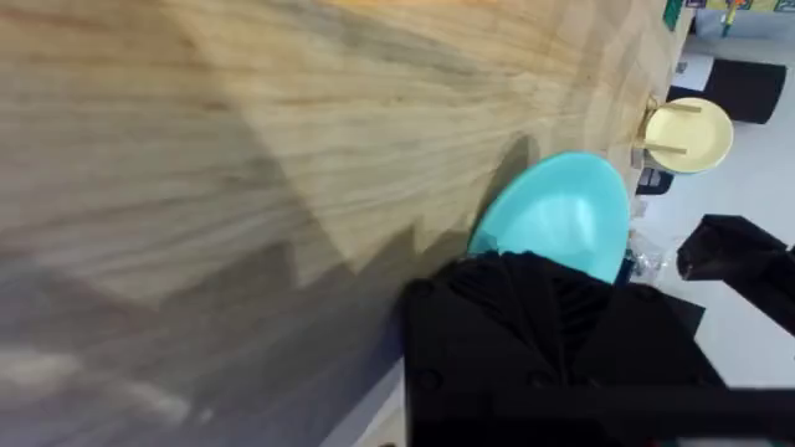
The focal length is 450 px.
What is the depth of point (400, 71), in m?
0.116
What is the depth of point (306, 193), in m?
0.099
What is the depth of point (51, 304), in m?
0.062
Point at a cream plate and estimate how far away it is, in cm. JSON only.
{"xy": [690, 134], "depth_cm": 67.9}
